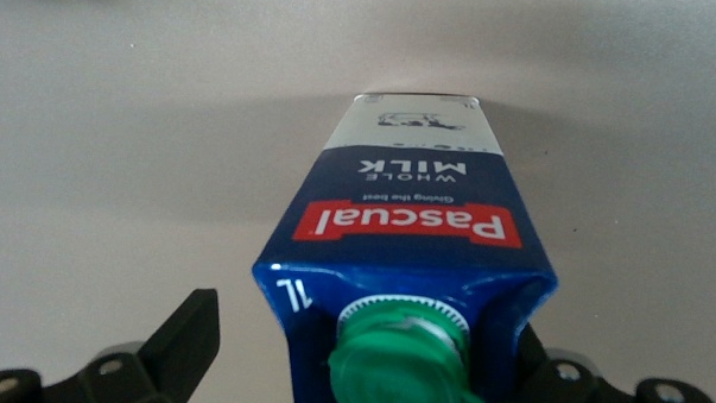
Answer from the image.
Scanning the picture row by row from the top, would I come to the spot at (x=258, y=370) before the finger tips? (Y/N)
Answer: N
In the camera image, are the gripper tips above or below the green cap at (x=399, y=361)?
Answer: above
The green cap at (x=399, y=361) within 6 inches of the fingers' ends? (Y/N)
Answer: Y
